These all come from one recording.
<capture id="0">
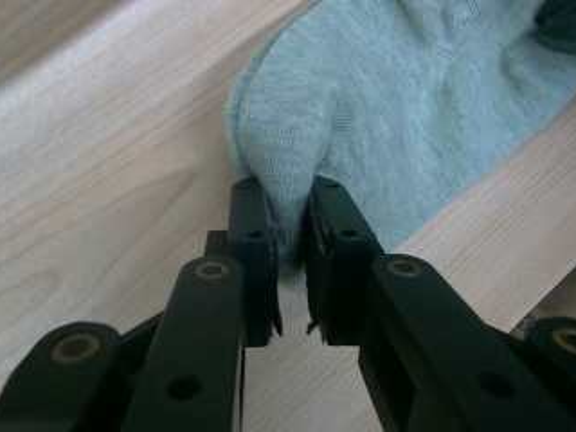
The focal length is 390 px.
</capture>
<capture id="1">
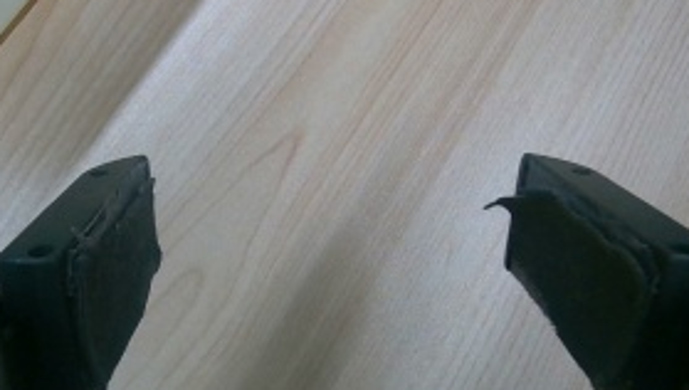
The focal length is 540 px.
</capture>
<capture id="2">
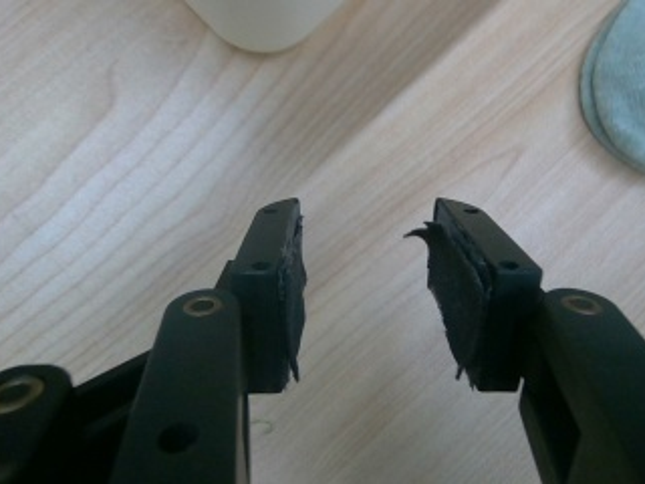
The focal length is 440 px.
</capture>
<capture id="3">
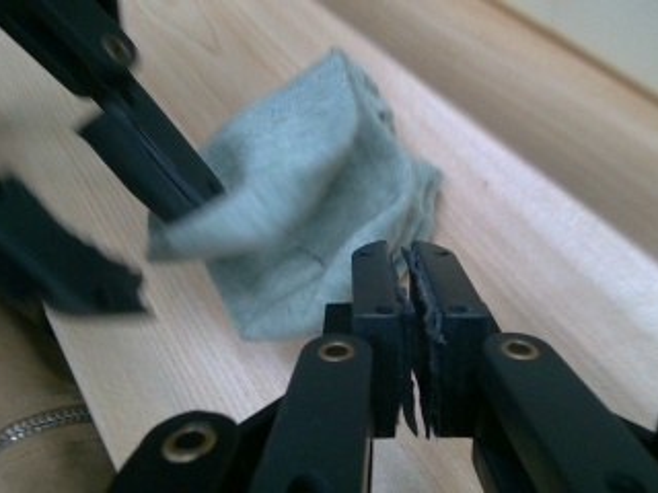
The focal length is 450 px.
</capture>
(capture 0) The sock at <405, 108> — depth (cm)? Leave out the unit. 12.1
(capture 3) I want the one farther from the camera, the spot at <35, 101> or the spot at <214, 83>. spot at <35, 101>
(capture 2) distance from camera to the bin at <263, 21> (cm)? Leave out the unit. 15.9
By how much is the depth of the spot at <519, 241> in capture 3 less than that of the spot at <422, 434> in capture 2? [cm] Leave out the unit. 2.7
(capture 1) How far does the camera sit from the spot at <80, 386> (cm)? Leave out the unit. 7.1
